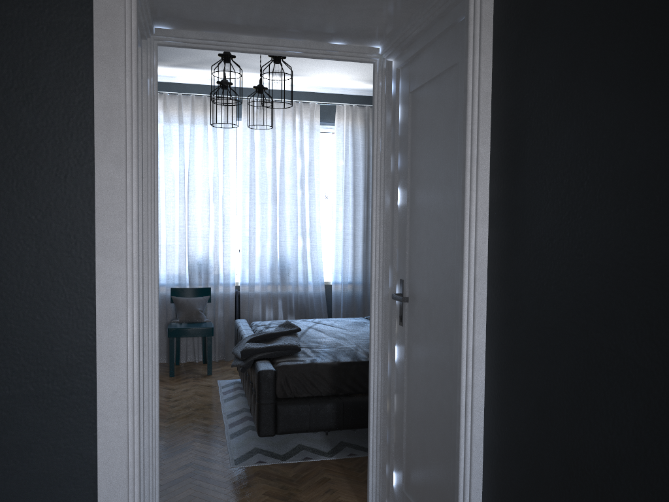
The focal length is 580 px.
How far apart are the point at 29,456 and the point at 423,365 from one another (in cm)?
145

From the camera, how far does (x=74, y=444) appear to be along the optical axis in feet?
5.16

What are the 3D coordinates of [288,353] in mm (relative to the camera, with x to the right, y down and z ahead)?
(-299, 604, 3762)

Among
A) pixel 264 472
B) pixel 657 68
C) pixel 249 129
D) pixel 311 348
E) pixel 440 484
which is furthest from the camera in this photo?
pixel 249 129

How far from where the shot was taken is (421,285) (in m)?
2.40

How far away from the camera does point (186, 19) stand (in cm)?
234

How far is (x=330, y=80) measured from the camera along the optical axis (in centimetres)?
617

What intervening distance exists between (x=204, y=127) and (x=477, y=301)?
4.79 m

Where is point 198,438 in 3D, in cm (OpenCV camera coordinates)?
(-91, 119, 386)

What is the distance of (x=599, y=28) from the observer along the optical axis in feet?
4.26

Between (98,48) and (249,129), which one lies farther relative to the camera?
(249,129)

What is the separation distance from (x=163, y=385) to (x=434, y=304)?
3.61 meters

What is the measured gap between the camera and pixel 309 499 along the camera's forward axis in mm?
3001

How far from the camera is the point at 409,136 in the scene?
2520 millimetres

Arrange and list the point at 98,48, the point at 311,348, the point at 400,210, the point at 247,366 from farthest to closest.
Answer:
the point at 311,348 > the point at 247,366 > the point at 400,210 > the point at 98,48

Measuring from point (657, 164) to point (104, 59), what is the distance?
133 centimetres

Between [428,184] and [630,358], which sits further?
[428,184]

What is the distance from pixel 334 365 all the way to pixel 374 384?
36.8 inches

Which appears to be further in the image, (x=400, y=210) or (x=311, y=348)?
(x=311, y=348)

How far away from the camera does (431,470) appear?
90.5 inches

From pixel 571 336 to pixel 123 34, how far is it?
1.37 m

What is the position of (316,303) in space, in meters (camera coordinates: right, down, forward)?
(-0.20, 0.47, 6.30)

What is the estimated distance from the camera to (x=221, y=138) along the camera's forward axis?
609 cm
